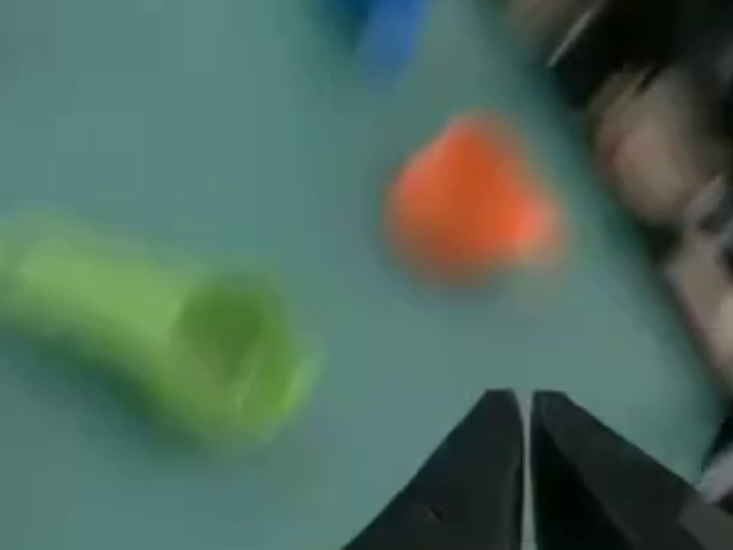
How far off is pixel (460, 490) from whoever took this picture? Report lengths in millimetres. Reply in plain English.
Maybe 74 mm.
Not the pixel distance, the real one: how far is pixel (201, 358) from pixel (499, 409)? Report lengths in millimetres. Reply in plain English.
Roughly 254 mm in a straight line.
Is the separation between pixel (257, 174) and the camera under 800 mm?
Yes
